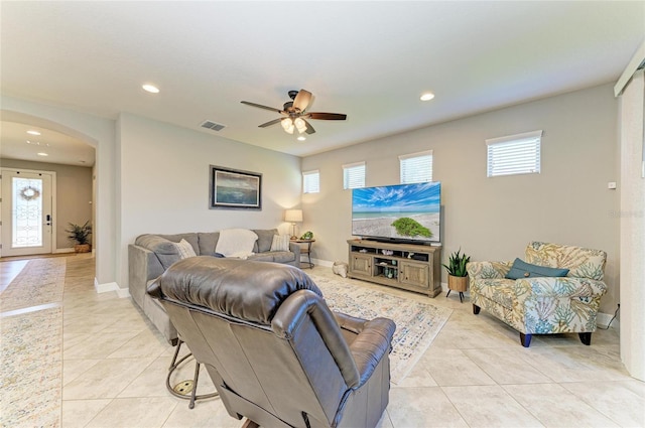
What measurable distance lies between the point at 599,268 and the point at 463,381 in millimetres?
1907

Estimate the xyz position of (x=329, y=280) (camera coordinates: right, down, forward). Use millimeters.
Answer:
(122, 1234, 4715)

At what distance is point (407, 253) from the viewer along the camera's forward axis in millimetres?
4258

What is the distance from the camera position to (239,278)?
0.83m

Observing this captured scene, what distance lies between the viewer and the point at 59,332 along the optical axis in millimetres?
2596

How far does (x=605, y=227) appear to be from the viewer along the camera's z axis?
2.90 metres

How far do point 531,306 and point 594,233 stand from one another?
4.95ft

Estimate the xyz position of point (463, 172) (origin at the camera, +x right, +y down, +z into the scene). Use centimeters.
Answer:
(219, -64, 396)

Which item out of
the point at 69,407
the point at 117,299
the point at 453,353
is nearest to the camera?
the point at 69,407

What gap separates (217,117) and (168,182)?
1400 mm

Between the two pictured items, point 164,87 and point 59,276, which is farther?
point 59,276

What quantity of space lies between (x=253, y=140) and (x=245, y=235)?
189 cm

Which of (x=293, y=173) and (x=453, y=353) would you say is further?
(x=293, y=173)

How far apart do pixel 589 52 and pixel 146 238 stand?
5.39 meters

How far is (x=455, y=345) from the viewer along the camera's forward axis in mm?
2420

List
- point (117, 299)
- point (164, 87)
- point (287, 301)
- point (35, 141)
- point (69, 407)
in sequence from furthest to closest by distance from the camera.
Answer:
point (35, 141)
point (117, 299)
point (164, 87)
point (69, 407)
point (287, 301)

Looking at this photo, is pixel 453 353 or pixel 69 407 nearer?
pixel 69 407

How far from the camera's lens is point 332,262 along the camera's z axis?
19.1 feet

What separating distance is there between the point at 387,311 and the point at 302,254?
10.3 ft

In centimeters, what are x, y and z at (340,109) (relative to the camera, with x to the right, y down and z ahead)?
(25, -147, 357)

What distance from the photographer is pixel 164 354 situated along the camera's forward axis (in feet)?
7.29

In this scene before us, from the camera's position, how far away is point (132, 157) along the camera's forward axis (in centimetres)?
383

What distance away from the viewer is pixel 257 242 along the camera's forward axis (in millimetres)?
5039
